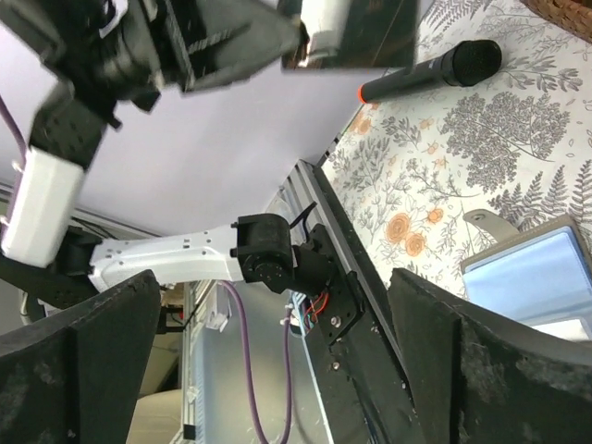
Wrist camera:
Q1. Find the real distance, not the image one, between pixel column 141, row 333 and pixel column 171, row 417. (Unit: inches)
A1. That's roughly 59.2 inches.

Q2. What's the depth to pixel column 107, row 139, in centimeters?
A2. It's 70.4 centimeters away.

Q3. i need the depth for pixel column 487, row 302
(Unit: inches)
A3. That's 13.8 inches.

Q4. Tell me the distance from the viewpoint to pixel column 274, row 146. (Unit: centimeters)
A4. It's 79.2 centimeters away.

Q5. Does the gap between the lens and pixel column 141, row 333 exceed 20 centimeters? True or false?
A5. false

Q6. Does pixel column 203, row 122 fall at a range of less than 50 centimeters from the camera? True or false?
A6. false

